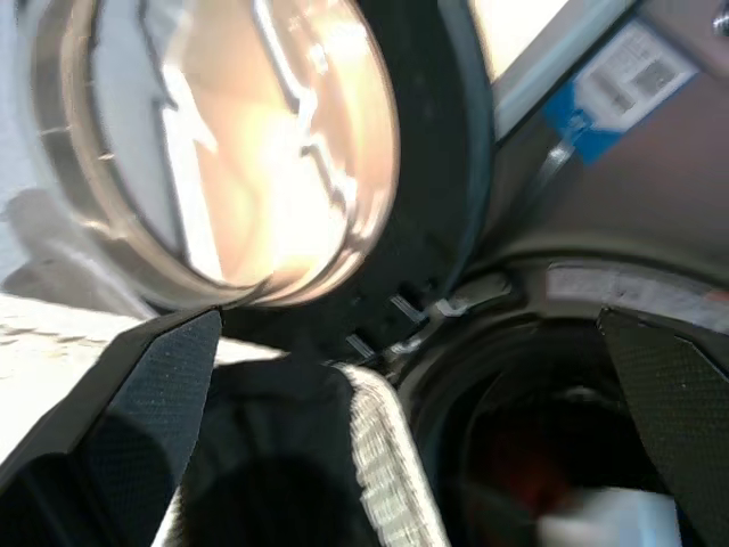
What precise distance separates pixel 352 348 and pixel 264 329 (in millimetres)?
86

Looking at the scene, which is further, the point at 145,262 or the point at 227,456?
the point at 145,262

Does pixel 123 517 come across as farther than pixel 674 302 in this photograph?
No

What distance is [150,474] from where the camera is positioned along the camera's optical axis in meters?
0.076

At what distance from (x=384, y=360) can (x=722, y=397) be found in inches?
12.83

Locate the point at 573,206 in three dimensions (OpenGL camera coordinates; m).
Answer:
(0.140, 0.047, -0.292)

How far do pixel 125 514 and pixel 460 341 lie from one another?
318mm

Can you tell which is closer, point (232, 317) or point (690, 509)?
point (690, 509)

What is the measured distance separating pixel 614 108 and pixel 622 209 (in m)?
0.062

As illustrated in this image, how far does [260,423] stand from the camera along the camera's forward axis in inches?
11.46

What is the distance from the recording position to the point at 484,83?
0.264m

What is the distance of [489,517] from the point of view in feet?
1.253

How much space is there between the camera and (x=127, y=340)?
8.3cm

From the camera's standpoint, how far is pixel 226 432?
0.284 meters

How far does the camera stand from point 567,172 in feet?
0.965

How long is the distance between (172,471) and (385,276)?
0.854 feet

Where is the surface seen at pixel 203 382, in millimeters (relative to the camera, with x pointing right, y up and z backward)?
(-35, -23, -97)

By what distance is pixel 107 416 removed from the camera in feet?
0.216

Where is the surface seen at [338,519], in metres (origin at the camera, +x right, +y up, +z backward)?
(-0.015, -0.157, -0.286)

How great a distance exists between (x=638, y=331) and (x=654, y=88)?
0.737 feet

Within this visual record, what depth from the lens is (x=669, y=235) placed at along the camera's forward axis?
249 millimetres

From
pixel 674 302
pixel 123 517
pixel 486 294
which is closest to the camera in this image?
pixel 123 517

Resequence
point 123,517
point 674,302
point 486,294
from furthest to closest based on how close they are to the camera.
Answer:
point 486,294, point 674,302, point 123,517
